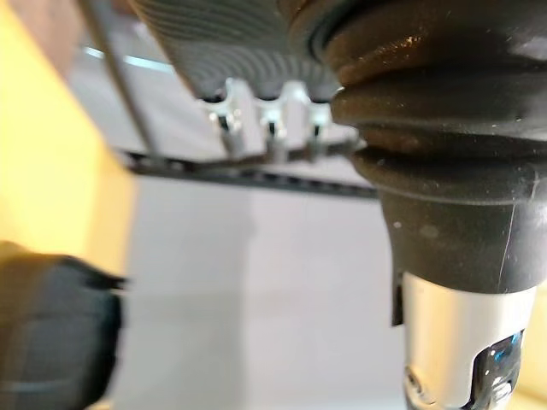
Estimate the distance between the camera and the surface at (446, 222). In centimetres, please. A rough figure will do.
5 centimetres
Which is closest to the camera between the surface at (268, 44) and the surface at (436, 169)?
the surface at (436, 169)
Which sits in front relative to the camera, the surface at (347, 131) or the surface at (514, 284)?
the surface at (514, 284)
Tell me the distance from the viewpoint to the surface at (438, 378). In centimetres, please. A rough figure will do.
6 centimetres
